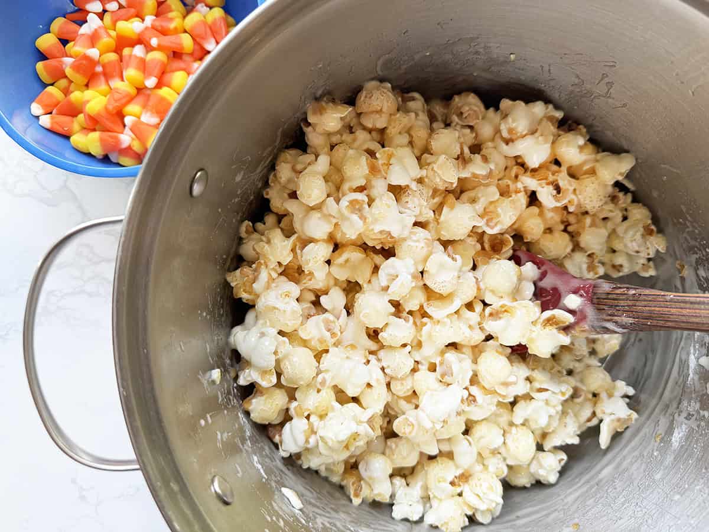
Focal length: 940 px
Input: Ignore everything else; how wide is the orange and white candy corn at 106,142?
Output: roughly 10 millimetres
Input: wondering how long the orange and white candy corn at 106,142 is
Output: roughly 21 millimetres
